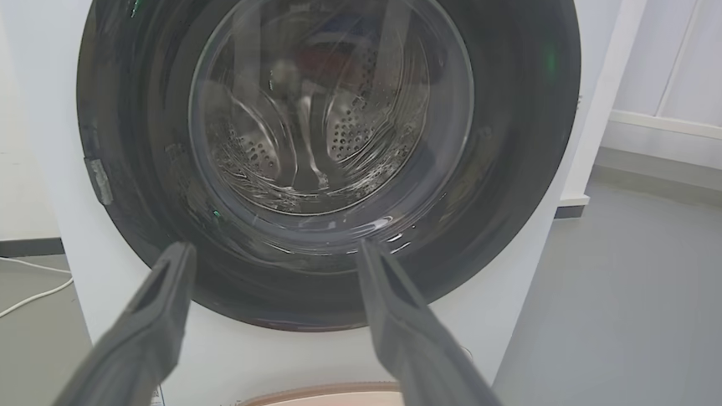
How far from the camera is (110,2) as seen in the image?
31.4cm

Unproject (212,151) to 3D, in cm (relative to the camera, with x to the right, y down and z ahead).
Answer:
(-16.5, -5.7, 44.2)

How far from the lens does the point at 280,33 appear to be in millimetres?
416

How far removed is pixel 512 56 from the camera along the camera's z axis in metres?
0.436

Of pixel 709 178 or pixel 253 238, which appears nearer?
pixel 253 238

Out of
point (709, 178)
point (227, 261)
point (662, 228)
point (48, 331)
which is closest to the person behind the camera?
point (227, 261)

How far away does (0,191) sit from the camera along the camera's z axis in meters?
0.875

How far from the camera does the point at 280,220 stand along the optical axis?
0.515 meters

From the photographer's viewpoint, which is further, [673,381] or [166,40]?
[673,381]

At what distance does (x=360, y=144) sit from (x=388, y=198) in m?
0.084

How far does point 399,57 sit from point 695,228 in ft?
4.455

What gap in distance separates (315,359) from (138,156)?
373 millimetres

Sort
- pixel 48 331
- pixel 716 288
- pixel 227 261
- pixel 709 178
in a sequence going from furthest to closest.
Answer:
1. pixel 709 178
2. pixel 716 288
3. pixel 48 331
4. pixel 227 261

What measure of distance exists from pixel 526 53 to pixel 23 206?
1117 mm

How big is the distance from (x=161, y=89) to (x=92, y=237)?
0.189 metres

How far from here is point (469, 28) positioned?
0.423 m

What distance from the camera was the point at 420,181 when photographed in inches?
21.14

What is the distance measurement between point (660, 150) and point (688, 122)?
13.4cm

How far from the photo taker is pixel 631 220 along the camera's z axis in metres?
1.409

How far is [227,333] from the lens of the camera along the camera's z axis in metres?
0.521

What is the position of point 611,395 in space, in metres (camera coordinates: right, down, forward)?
(0.442, 0.342, 0.774)

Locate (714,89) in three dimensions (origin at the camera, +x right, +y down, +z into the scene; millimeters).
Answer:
(1243, -398, 1625)

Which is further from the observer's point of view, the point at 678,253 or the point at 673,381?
the point at 678,253
